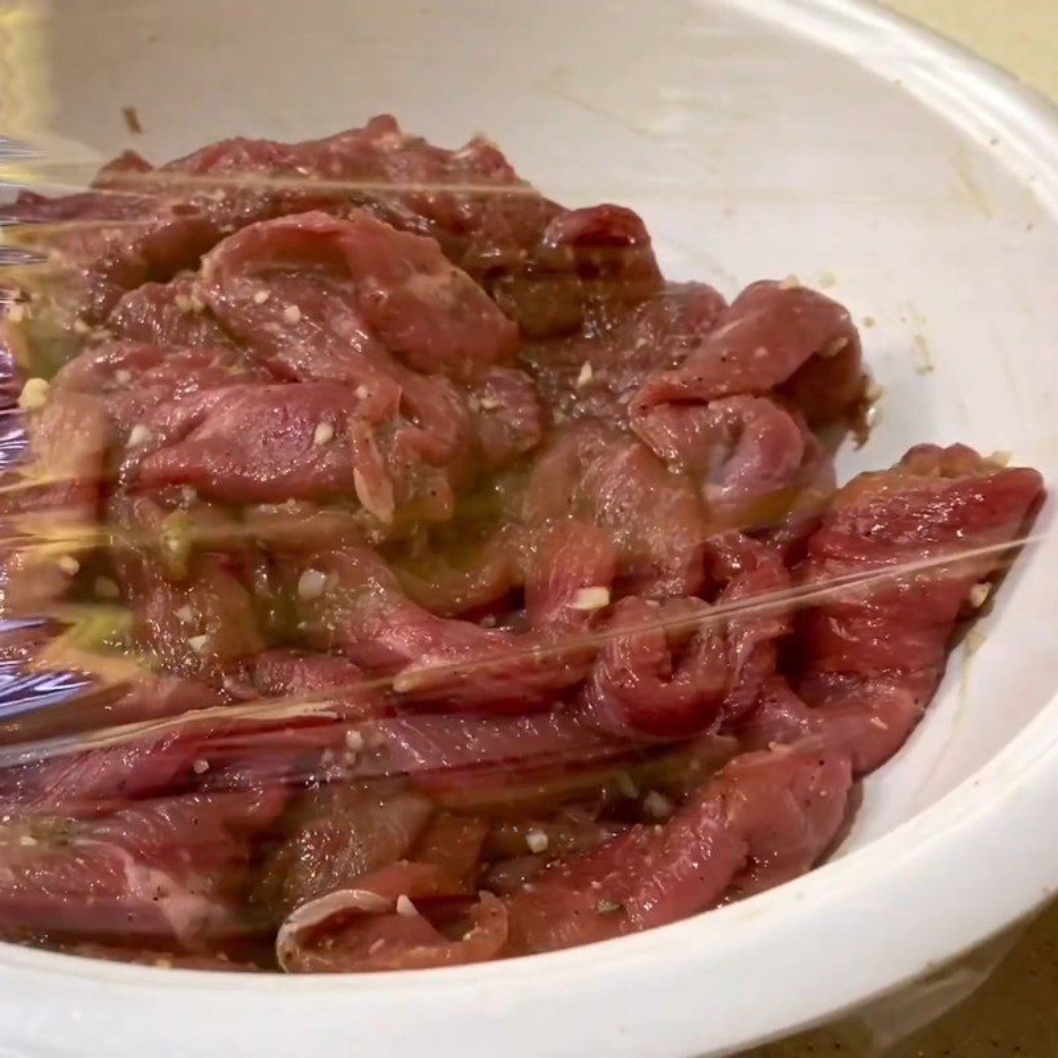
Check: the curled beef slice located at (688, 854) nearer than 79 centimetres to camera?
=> yes
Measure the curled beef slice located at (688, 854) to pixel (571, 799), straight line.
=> 3.1 centimetres
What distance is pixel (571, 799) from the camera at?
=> 36.2 centimetres
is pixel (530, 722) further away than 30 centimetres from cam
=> yes
